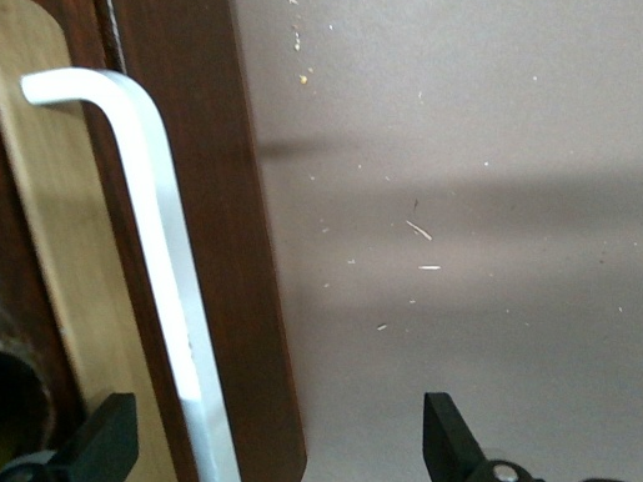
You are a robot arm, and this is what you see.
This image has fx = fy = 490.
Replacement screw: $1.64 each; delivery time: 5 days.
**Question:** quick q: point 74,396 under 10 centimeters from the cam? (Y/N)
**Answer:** N

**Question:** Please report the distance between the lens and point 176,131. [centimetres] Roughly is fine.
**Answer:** roughly 19 centimeters

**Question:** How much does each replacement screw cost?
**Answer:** $1.64

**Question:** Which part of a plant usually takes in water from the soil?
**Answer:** The roots

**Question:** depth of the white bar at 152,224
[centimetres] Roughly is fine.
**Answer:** roughly 13 centimeters

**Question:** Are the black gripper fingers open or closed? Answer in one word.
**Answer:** Open

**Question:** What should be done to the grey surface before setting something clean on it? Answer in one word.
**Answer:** Wipe

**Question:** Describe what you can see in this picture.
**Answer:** A white bent bar runs down the left side, in front of dark brown and pale wood pieces. To the right is a plain grey surface scattered with small crumbs and bits of debris. Two black gripper fingers show at the bottom edge.

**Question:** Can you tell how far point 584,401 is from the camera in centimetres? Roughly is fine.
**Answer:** roughly 28 centimeters

